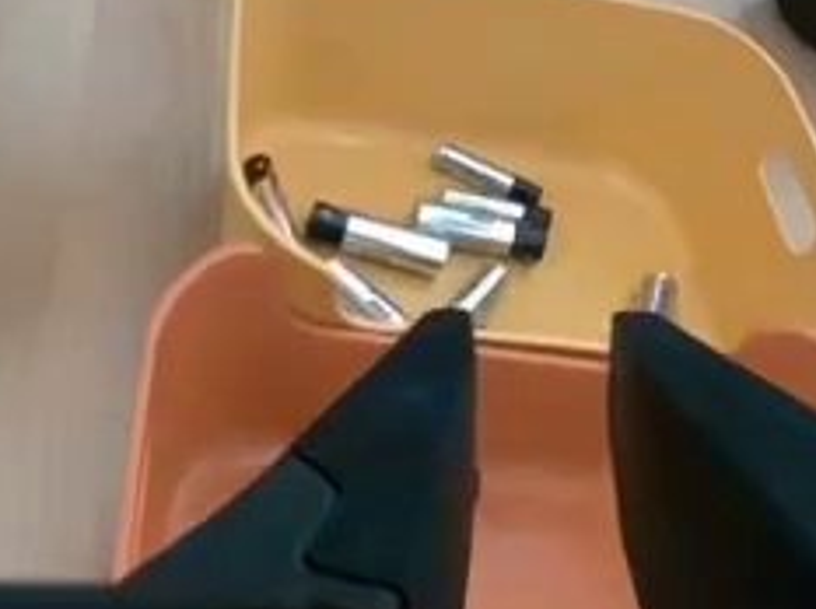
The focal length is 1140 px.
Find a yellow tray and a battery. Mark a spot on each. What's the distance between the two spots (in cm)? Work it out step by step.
Yellow tray: at (404, 54), depth ≈ 41.2 cm
Battery: at (341, 229), depth ≈ 38.8 cm
Gap across the image ≈ 6.5 cm
Depth gap = 41.2 − 38.8 = 2.4 cm
Total distance = √(gap across the image² + depth gap²) = √(6.5² + 2.4²) = 6.9 cm
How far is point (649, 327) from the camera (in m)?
0.100
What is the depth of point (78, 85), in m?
0.405
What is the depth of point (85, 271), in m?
0.352
